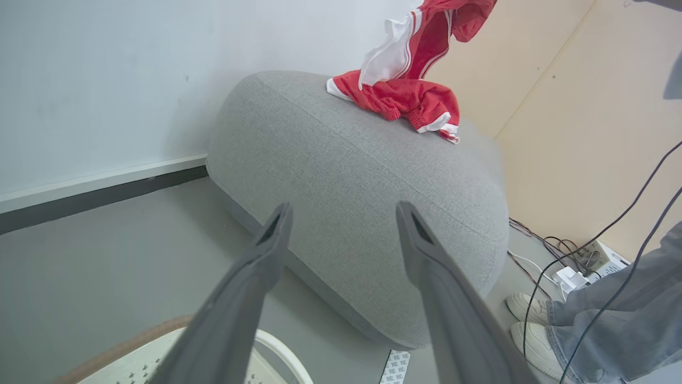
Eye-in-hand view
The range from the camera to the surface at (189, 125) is 0.537 metres.
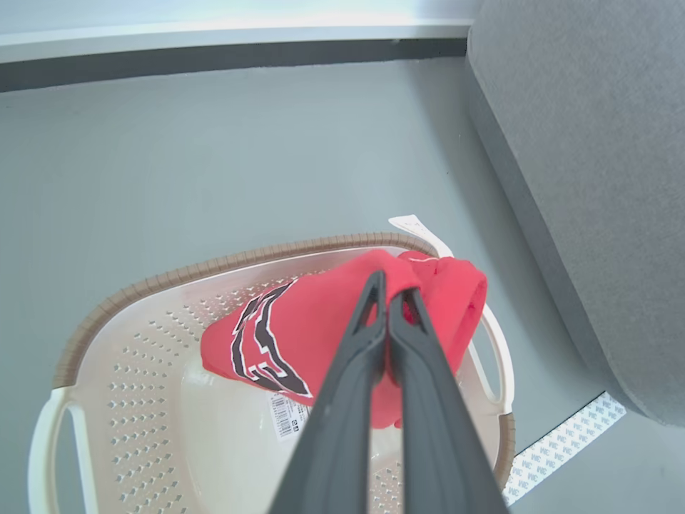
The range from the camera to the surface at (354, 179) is 0.473 metres.
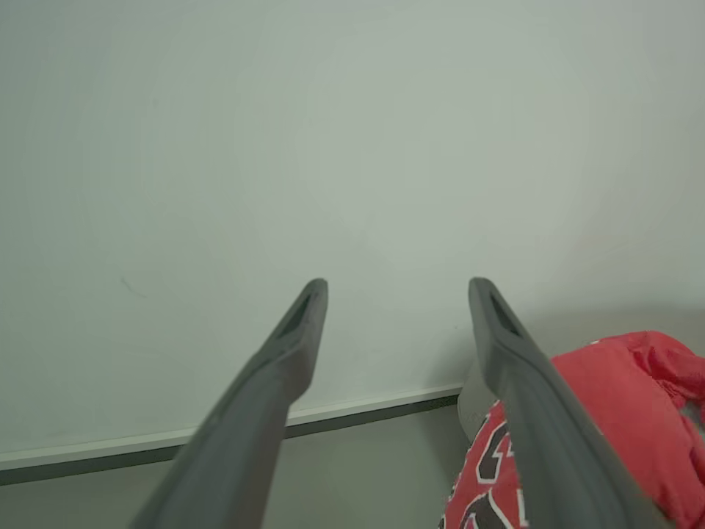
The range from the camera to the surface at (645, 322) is 0.678 metres.
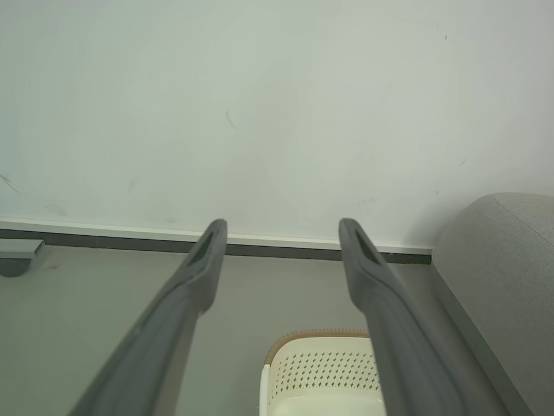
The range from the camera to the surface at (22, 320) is 0.507 metres.
